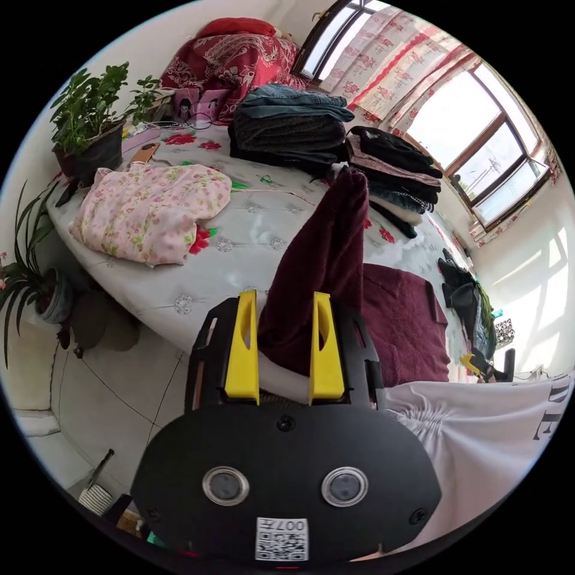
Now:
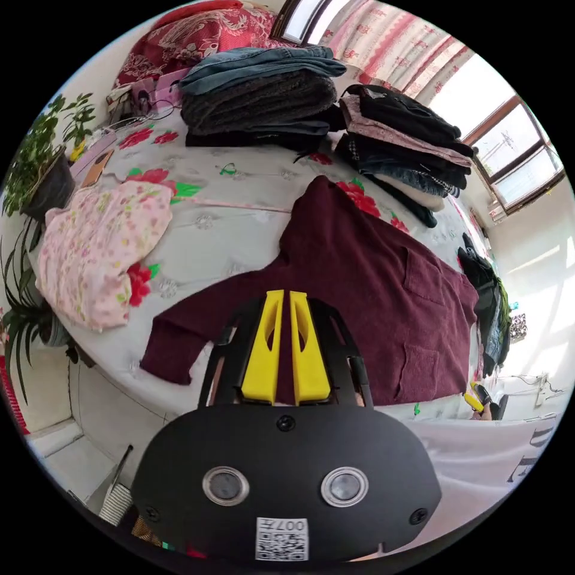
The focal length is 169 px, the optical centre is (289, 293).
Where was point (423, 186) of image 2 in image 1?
[404, 204]
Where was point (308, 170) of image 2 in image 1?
[319, 189]
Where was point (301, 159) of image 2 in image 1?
[315, 181]
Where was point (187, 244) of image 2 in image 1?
[240, 220]
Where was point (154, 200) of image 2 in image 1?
[221, 182]
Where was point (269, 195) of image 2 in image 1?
[296, 201]
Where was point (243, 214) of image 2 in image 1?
[280, 209]
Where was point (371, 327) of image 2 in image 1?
[371, 294]
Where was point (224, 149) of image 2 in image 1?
[260, 164]
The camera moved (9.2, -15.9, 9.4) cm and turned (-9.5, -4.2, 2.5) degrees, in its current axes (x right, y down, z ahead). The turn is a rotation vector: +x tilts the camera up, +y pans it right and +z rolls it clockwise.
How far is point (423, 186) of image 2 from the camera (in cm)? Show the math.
In image 1: (404, 204)
Lens distortion: too large to triangulate
Estimated depth ≈ 41.6 cm
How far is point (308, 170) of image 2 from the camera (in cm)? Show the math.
In image 1: (319, 189)
Lens distortion: too large to triangulate
Estimated depth ≈ 43.0 cm
